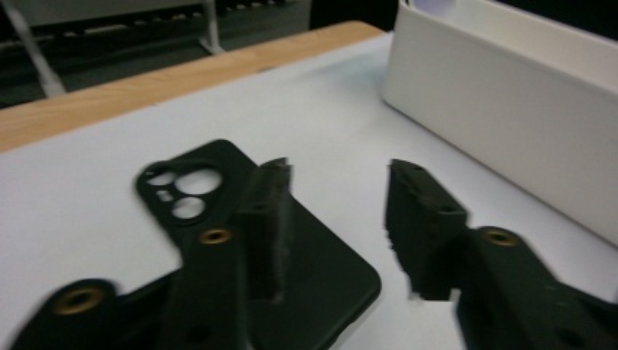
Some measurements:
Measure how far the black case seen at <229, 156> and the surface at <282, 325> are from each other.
0.125 m
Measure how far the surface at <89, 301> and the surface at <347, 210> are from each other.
0.175 m
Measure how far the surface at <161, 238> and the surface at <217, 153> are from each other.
0.072 m
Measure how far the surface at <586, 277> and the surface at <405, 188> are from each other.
0.203 m
